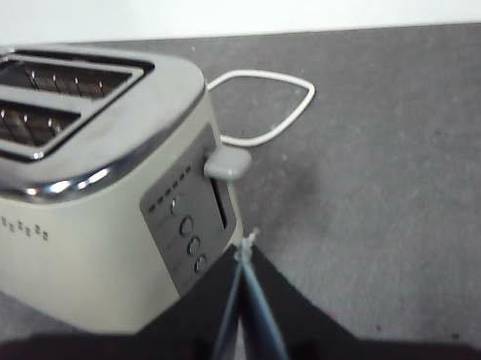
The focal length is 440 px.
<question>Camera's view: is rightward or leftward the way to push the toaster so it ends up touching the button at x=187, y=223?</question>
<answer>rightward</answer>
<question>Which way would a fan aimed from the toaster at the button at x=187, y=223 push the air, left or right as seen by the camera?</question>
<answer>right</answer>
